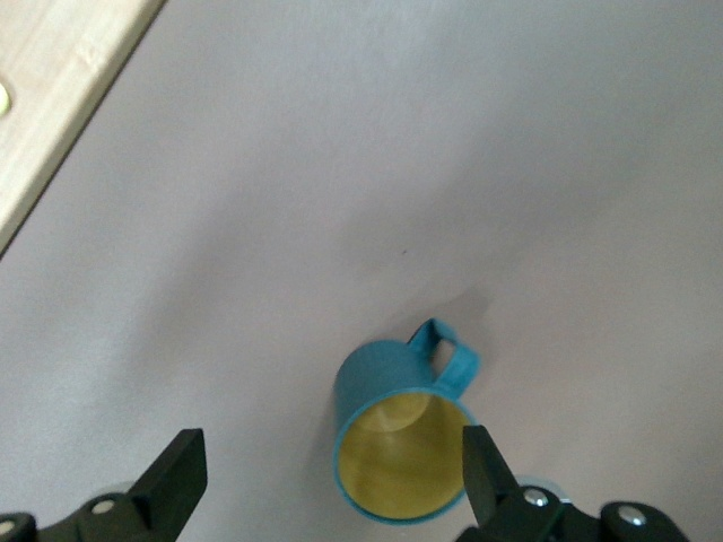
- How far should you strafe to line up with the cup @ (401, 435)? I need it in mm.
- Around 38 mm right.
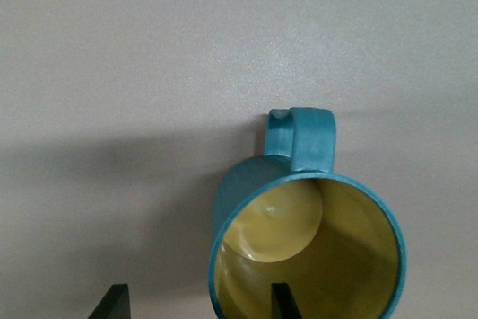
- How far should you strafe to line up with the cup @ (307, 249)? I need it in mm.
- Around 65 mm right.
